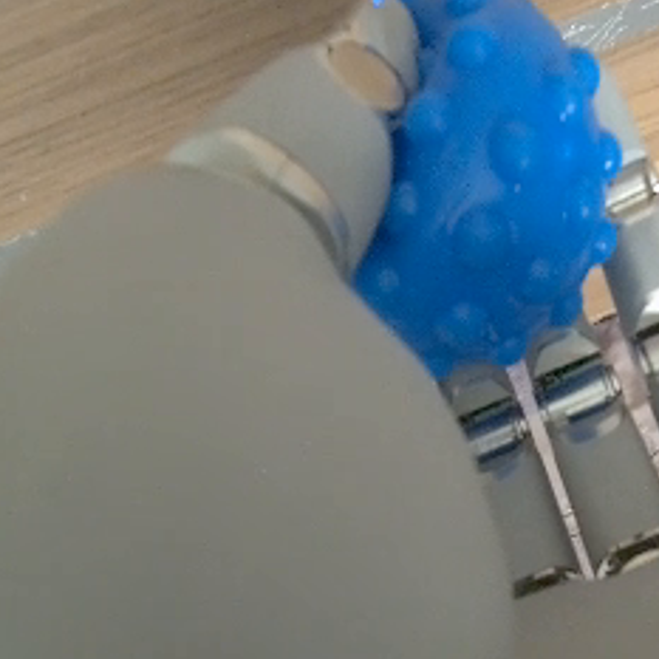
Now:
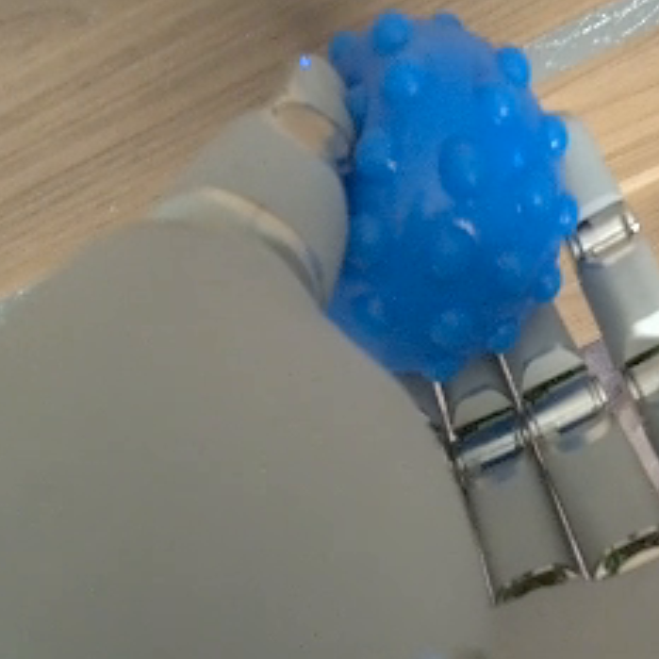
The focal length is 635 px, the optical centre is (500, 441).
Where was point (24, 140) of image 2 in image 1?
out of view
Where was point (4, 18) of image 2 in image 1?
out of view
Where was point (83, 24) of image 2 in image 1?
out of view
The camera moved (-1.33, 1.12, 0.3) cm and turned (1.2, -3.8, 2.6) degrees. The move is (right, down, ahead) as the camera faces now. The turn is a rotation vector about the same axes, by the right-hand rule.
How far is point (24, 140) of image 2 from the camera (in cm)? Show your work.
Same point in image 1: out of view, so can't triangulate
Depth by eye ≈ 18.7 cm
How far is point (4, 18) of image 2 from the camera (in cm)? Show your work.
Same point in image 1: out of view, so can't triangulate
Depth by eye ≈ 15.8 cm
